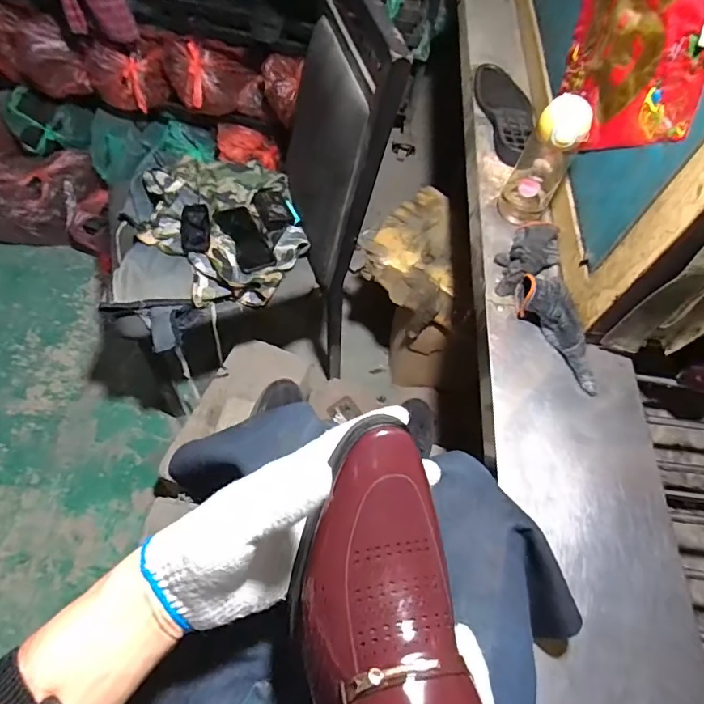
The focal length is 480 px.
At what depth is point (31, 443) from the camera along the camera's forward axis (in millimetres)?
1240

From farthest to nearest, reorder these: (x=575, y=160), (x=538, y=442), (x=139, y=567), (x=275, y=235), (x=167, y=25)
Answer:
(x=167, y=25)
(x=275, y=235)
(x=575, y=160)
(x=538, y=442)
(x=139, y=567)

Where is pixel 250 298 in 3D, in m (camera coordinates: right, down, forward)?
(-0.209, -0.111, 0.987)

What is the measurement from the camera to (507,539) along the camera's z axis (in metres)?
0.439

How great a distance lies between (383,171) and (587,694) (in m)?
1.911

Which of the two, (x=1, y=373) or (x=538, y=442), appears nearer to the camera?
(x=538, y=442)

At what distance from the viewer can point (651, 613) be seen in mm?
516

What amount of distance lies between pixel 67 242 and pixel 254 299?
0.957 meters

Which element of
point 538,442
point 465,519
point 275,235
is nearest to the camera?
point 465,519

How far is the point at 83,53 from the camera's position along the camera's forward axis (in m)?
1.386

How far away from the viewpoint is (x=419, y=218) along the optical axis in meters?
1.198

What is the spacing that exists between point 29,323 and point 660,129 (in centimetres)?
156.8

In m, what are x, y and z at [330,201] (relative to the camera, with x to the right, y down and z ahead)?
(-0.041, -0.286, 0.911)

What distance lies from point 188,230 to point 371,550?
866 mm

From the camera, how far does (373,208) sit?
2.066 metres

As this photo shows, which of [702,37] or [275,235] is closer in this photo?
[702,37]

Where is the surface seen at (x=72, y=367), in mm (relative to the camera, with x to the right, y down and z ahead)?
(-791, 45, 1355)

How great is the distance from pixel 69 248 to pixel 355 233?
3.756 feet

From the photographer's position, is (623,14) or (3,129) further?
(3,129)

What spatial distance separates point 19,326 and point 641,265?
151.8cm

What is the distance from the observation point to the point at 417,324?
1.135 m

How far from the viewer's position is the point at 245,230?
5.825 feet

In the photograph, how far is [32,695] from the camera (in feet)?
0.854
